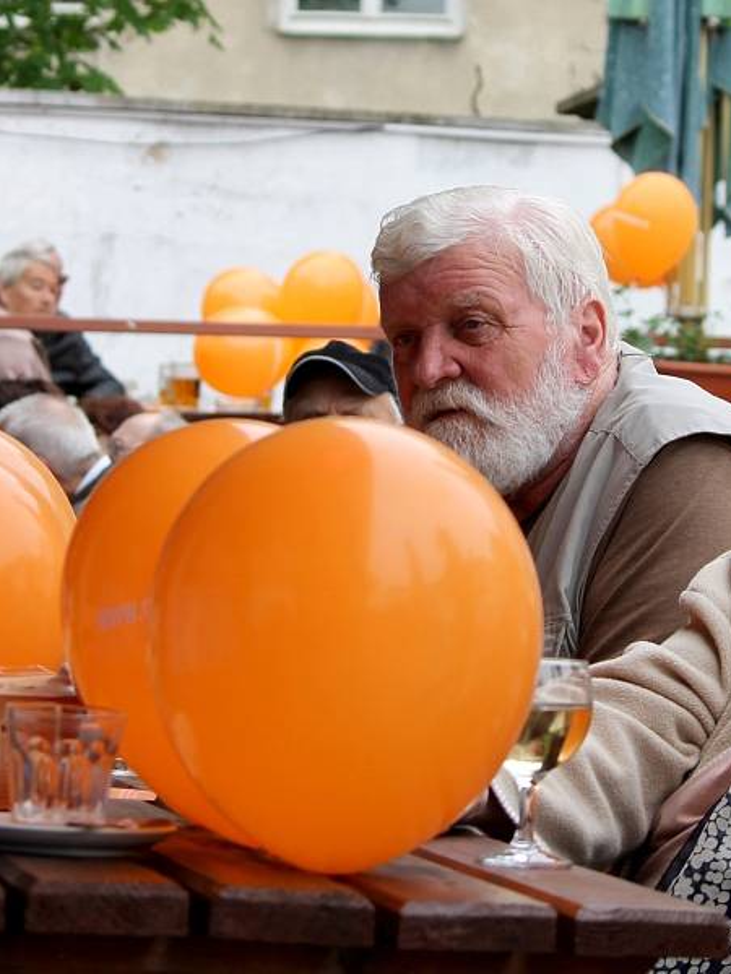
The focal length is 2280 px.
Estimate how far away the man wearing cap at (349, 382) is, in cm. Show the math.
Edge pixels: (283, 382), (395, 382)
Physical span ≈ 24.5 cm
Apparent span = 395 − 283 = 112 px
Depth = focal length × physical span ÷ apparent span = 2280 × 24.5 ÷ 112 = 498.8 cm
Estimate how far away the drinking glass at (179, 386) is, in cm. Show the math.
Edge pixels: (179, 363), (179, 410)
Physical span ≈ 20.2 cm
Apparent span = 410 − 363 = 47 px
Depth = focal length × physical span ÷ apparent span = 2280 × 20.2 ÷ 47 = 979.9 cm
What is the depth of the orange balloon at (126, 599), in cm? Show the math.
Edge pixels: (229, 418), (200, 826)
Physical span ≈ 38.1 cm
Apparent span = √((229 − 200)² + (826 − 418)²) = 409 px
Depth = focal length × physical span ÷ apparent span = 2280 × 38.1 ÷ 409 = 212.4 cm
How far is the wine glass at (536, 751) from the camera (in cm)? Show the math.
Edge pixels: (559, 658), (523, 868)
Physical span ≈ 19.7 cm
Apparent span = √((559 − 523)² + (868 − 658)²) = 213 px
Depth = focal length × physical span ÷ apparent span = 2280 × 19.7 ÷ 213 = 210.9 cm
